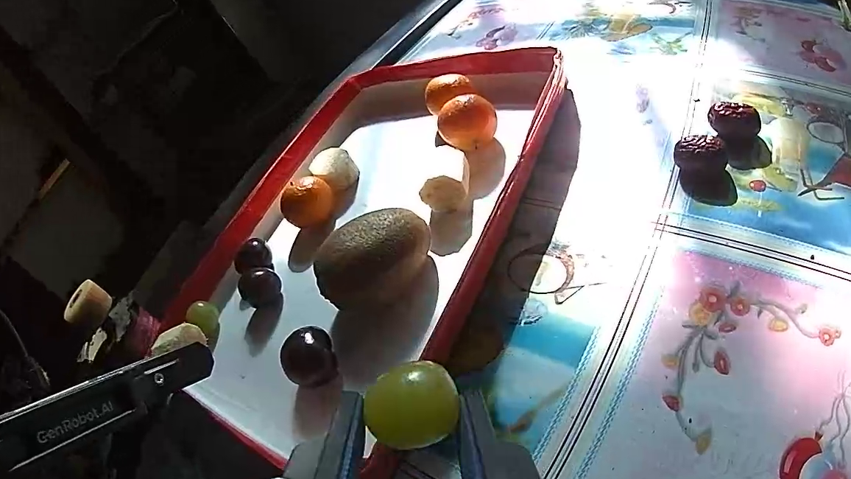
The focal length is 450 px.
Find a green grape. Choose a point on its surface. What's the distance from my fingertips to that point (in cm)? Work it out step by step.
Where the fingertips would meet: pixel (410, 417), depth ~ 12.9 cm
Green grape: pixel (410, 404), depth ~ 10.9 cm
Forward = object depth - fingertip depth = 10.9 - 12.9 = -2.0 cm
Right of the fingertips ~ 0.0 cm
Down from the fingertips ~ -0.9 cm
Distance = sqrt(forward**2 + right**2 + down**2) = sqrt((-2.0)**2 + 0.0**2 + (-0.9)**2) = 2.2 cm
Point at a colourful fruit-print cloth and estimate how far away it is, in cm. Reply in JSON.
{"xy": [780, 360], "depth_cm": 12.7}
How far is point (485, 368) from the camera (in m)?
0.19
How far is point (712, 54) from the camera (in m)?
0.23
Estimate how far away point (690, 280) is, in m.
0.17
